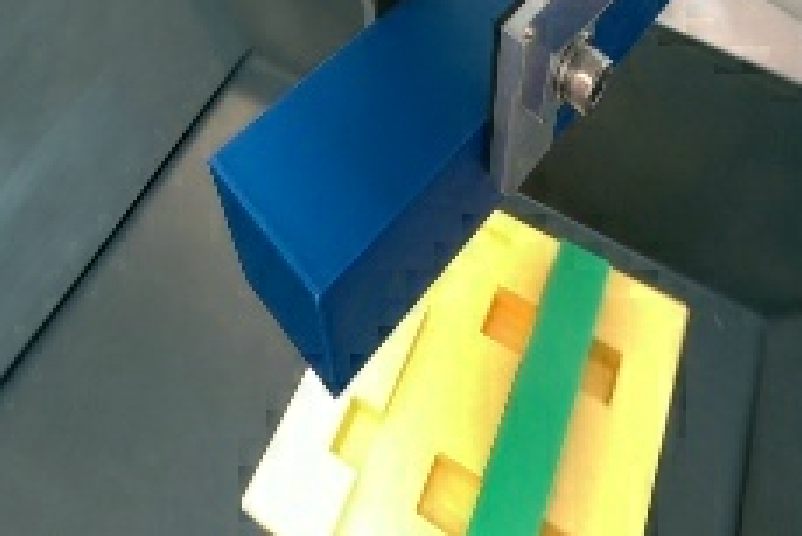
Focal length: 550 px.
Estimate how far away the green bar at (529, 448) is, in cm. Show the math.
Real size ≈ 3.9 cm
Edges: (495, 439), (559, 457)
Size in pixels = √((559 − 495)² + (457 − 439)²) = 66 px
Depth = focal length × real size / size in pixels = 550 × 3.9 / 66 = 32.5 cm
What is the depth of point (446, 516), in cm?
34.5
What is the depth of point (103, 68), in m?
0.497
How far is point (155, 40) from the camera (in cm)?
52.6
